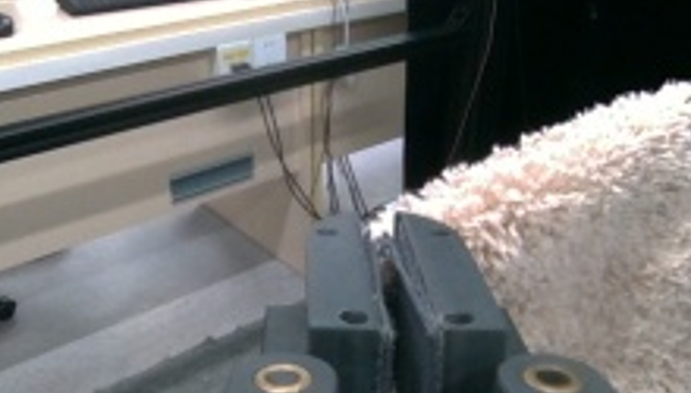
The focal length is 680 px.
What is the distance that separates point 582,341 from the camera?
16.5cm

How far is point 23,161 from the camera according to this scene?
1.234 meters

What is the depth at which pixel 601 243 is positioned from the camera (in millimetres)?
157

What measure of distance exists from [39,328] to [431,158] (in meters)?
1.028

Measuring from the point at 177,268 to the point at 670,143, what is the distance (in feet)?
5.900

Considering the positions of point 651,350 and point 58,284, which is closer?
point 651,350

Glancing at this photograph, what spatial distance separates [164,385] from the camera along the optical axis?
4.761ft

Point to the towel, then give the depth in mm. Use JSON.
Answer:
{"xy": [598, 246], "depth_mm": 157}

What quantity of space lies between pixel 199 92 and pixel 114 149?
0.398 m

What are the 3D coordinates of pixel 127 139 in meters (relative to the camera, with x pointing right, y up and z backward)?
(-0.439, 0.112, -1.353)

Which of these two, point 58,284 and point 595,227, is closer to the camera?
point 595,227

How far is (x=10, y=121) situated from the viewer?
1.159 metres

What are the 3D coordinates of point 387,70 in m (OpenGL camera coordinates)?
(0.103, 0.312, -1.737)

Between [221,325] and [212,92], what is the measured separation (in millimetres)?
766

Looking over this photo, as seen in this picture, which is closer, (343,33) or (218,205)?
(343,33)

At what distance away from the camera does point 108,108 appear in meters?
0.951

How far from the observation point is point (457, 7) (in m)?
1.376

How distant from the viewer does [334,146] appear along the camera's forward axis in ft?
5.632
